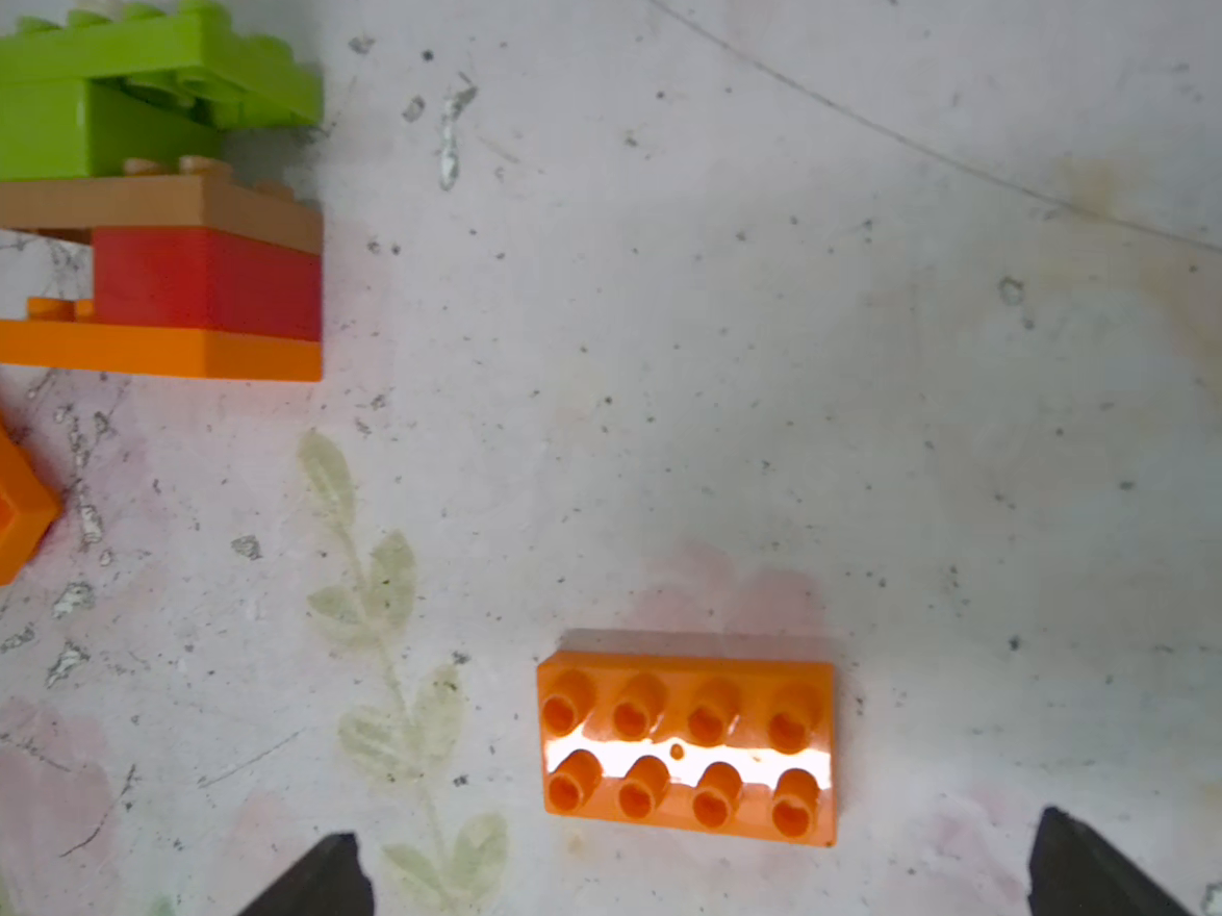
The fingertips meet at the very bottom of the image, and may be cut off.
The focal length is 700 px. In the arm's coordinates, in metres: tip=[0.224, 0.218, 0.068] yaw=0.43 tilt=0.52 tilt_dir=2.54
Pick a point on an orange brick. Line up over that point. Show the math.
Orange brick: pixel (675, 744)
Where the gripper would land: (763, 743)
Error right in the image ≈ -0.019 m
Error up in the image ≈ -0.003 m
Image right, in the arm's axes = (cos(yaw), sin(yaw)) = (cos(0.43), sin(0.43)) = (0.909, 0.417)
Image up, in the arm's axes = (-sin(yaw), cos(yaw)) = (-0.417, 0.909)
Move = error right × image right + error up × image up = -0.019 × (0.909, 0.417) + (-0.003) × (-0.417, 0.909) = (-0.016, -0.011) m
Goal = tip + move = (0.224, 0.218) + (-0.016, -0.011) = (0.208, 0.207) m
Length of the move = √((-0.016)² + (-0.011)²) = 0.019 m
Lined up before the move (within 0.02 m)? 0.019 < 0.02, so yes
